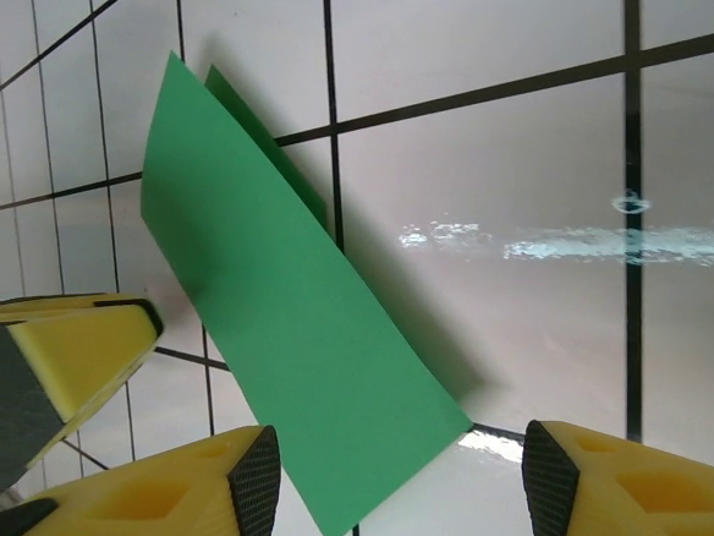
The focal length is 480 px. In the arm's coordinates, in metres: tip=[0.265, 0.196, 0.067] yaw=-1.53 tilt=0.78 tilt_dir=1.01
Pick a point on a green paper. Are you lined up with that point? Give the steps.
Green paper: pixel (327, 372)
Spot straight below the gripper: (528, 379)
Error right in the image ≈ -0.074 m
Error up in the image ≈ -0.008 m
Image right, in the arm's axes = (cos(yaw), sin(yaw)) = (cos(-1.53), sin(-1.53)) = (0.041, -0.999)
Image up, in the arm's axes = (-sin(yaw), cos(yaw)) = (0.999, 0.041)
Move = error right × image right + error up × image up = -0.074 × (0.041, -0.999) + (-0.008) × (0.999, 0.041) = (-0.011, 0.074) m
Target = tip + move = (0.265, 0.196) + (-0.011, 0.074) = (0.254, 0.270) m
Length of the move = √((-0.011)² + 0.074²) = 0.075 m
Lined up (within 0.02 m)? 0.075 ≥ 0.02, so no
